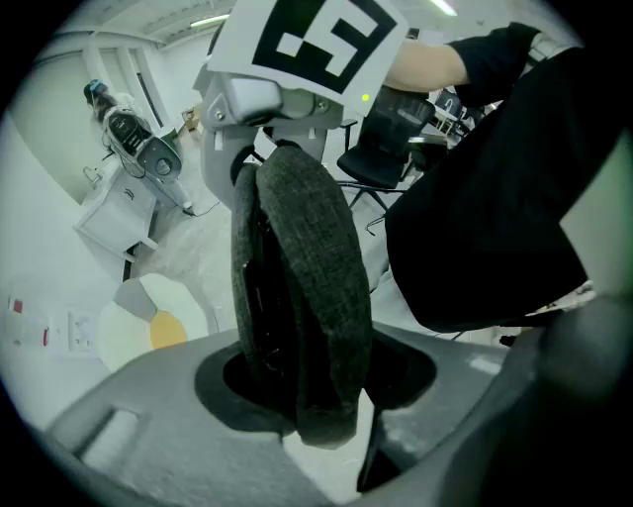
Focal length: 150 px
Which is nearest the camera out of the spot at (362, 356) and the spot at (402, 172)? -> The spot at (362, 356).
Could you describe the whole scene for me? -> A gripper with a black-and-white square marker above it holds a dark grey fabric object in the middle of a wide, rounded view. To the right is a person in black clothing, with a black office chair behind. On the left are white walls, a white table, a machine that looks like a robot arm, and a round object with white, grey and yellow sections.
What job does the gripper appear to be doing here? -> Holding a dark grey fabric item
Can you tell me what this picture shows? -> A fisheye view from a gripper shows a dark grey, fabric-covered object held between its jaws in a bright white room, with a person in dark clothing close by.
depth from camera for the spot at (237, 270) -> Roughly 6.6 cm.
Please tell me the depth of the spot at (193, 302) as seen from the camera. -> Roughly 78.2 cm.
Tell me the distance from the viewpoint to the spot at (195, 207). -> Roughly 134.2 cm.
